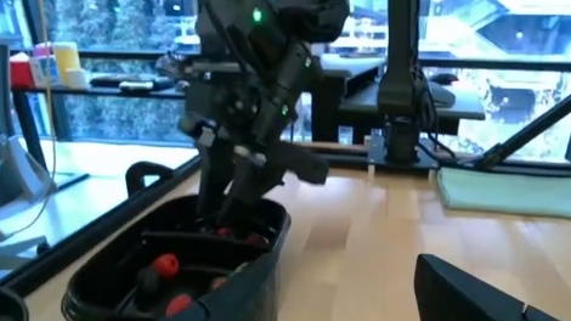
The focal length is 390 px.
<question>Given the gripper's current pointing direction, how far ahead of the fingertips is the red berry @ (x=167, y=262)? Give it in inches.</question>
<answer>9.9 inches</answer>
<question>Camera view: the red berry @ (x=167, y=262) left or right of the gripper?</question>
<answer>Left</answer>
